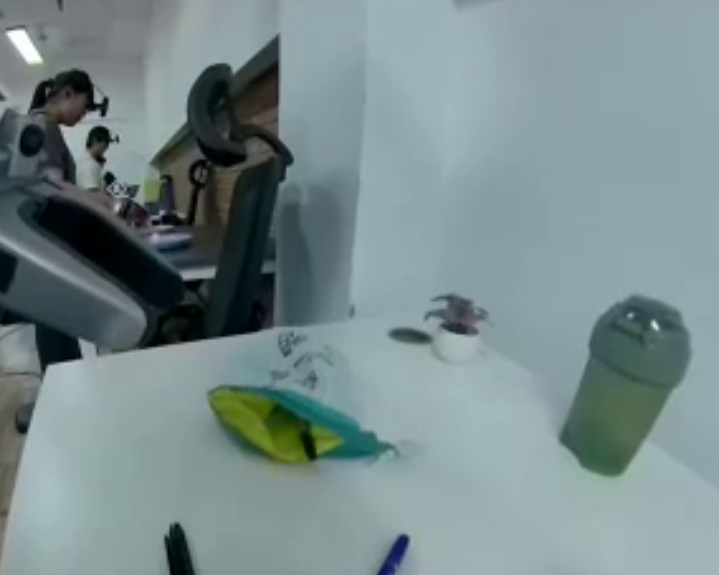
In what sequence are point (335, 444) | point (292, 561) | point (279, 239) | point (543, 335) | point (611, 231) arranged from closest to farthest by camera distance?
point (292, 561) → point (335, 444) → point (611, 231) → point (543, 335) → point (279, 239)

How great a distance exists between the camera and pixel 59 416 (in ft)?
0.929

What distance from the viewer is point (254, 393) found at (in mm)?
288

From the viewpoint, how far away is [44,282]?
5.08 inches

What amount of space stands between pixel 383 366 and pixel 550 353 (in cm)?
29.0

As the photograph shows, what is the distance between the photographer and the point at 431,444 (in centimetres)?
33.2

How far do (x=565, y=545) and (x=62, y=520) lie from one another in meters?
0.365

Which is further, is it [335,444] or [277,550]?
[335,444]

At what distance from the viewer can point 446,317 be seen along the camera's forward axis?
0.512 m

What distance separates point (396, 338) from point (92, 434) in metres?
0.435

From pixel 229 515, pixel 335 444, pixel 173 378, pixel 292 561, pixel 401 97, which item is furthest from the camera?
pixel 401 97

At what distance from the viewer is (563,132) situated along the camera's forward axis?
0.565m

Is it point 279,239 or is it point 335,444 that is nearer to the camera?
point 335,444

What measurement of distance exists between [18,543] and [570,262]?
0.706 metres

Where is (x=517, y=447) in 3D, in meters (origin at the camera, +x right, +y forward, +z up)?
(0.158, 0.344, -0.145)

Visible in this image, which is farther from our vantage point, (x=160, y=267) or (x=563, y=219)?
(x=563, y=219)

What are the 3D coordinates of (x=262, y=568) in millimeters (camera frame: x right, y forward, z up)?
(-53, 178, -164)

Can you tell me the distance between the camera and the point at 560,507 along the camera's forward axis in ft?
0.877

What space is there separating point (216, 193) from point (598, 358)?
2.381m

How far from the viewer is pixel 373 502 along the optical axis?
0.249 m

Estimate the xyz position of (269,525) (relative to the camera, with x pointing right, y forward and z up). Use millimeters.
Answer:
(-56, 213, -155)

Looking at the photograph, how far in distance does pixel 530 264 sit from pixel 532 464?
1.245ft

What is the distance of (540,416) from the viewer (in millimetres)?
408
